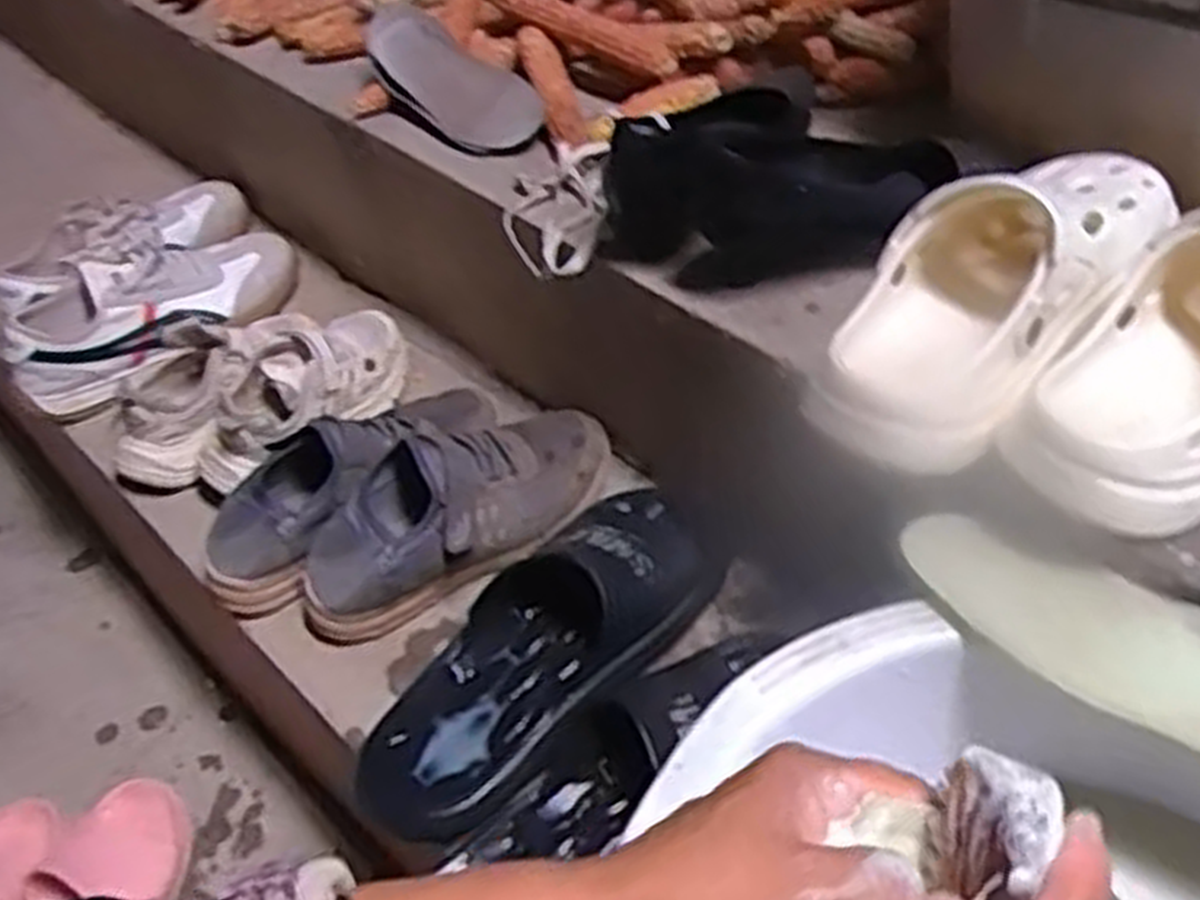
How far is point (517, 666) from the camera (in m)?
0.711
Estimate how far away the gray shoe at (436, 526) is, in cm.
82.3
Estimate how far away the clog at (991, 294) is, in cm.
65.1
